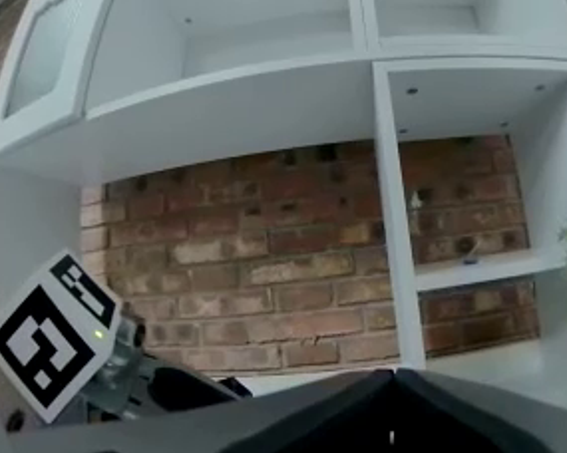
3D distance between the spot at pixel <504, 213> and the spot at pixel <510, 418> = 23.3 inches
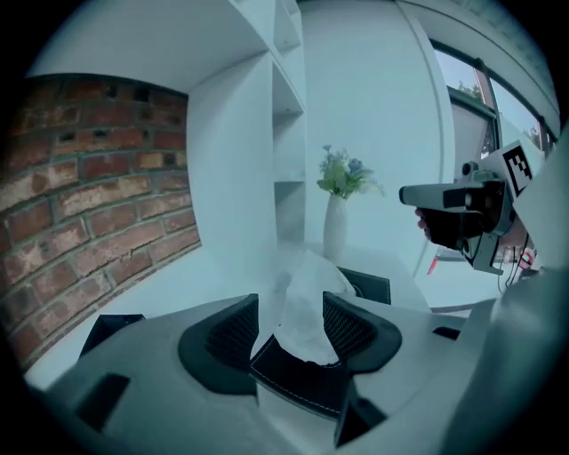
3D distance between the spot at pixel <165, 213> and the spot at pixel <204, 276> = 7.8 inches
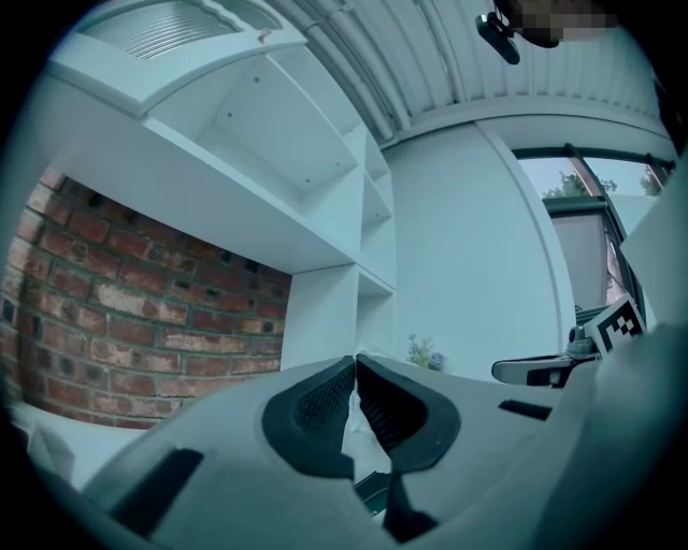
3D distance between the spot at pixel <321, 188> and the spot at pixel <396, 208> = 28.2 inches
